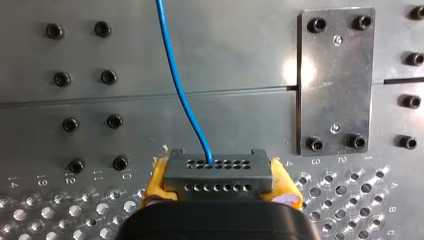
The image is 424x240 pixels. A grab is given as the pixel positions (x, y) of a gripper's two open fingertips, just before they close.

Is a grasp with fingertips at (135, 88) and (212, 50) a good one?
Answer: Yes

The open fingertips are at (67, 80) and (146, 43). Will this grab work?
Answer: No

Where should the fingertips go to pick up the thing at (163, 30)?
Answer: [[134, 82], [216, 55]]

